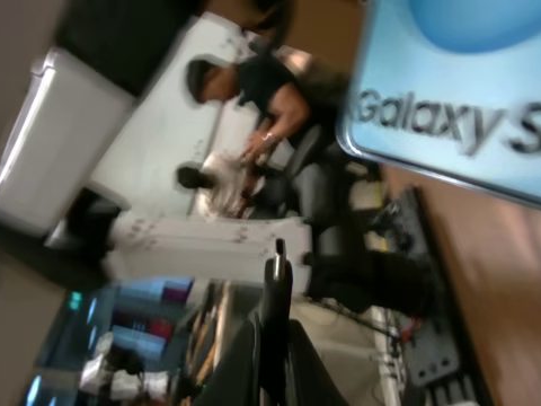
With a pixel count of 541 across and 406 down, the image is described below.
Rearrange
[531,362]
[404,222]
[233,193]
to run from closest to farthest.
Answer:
[531,362]
[404,222]
[233,193]

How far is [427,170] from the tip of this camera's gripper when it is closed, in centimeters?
5.6

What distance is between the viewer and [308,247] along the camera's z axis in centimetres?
35.2

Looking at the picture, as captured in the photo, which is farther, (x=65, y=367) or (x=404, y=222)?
(x=65, y=367)

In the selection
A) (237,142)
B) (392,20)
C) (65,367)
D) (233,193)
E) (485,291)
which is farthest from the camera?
(65,367)

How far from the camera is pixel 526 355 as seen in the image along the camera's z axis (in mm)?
296

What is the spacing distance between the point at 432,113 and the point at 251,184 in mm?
2321

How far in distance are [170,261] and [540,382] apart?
1.063 feet

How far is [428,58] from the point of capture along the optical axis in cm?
7.6

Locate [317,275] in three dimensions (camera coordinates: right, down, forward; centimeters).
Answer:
(4.3, 6.7, 33.9)

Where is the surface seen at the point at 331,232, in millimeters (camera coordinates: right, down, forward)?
(61, 30, 365)

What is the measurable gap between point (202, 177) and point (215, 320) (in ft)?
4.278

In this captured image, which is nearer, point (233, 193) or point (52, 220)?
point (52, 220)

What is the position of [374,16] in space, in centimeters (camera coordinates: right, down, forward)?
(2.6, -4.7, 9.2)

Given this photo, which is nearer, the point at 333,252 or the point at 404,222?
the point at 333,252

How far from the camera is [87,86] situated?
0.218m

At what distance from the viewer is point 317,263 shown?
1.117 feet

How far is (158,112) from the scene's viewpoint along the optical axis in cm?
285.3

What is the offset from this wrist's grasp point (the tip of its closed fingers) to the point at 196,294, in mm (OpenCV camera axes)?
(-373, 430, 1755)

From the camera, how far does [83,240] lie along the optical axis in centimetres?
33.4

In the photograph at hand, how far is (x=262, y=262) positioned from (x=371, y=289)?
113mm

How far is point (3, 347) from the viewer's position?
124.89 inches

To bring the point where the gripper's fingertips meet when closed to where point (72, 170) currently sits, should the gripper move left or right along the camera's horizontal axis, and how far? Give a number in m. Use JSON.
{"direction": "left", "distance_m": 0.146}

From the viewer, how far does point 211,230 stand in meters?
0.360

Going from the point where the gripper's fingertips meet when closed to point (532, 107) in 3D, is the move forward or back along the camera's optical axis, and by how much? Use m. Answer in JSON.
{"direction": "back", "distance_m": 0.036}

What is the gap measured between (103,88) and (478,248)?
0.370 metres

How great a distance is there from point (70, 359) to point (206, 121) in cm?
251.4
